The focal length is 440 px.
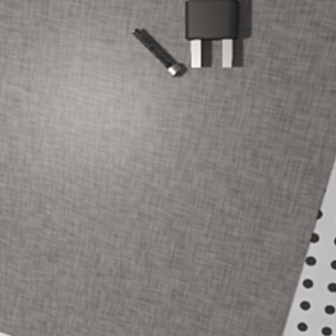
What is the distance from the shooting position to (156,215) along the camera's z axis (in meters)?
0.350

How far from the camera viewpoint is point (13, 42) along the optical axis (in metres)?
0.361

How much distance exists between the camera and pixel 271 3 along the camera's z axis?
294mm

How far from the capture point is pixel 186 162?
334 mm

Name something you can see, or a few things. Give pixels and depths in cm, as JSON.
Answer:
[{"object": "charger", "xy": [211, 27], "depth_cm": 29.4}, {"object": "bolt", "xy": [158, 54], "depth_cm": 31.9}]

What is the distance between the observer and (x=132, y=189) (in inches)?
13.89

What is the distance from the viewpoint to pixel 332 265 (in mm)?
315

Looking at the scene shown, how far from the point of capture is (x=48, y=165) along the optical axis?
373 mm

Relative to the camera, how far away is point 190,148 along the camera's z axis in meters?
0.331
